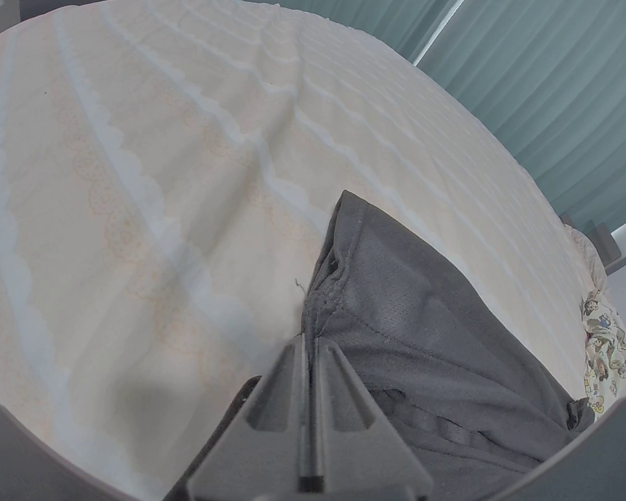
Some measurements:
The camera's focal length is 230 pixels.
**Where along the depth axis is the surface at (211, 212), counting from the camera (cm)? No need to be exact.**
I'd say 11 cm.

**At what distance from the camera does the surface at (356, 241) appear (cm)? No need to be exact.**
About 14 cm from the camera.

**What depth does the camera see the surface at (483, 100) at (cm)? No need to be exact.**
Looks like 96 cm.

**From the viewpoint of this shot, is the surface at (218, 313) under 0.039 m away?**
no

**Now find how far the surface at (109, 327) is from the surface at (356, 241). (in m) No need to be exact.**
Roughly 0.13 m.

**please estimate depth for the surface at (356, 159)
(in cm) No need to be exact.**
Roughly 19 cm.

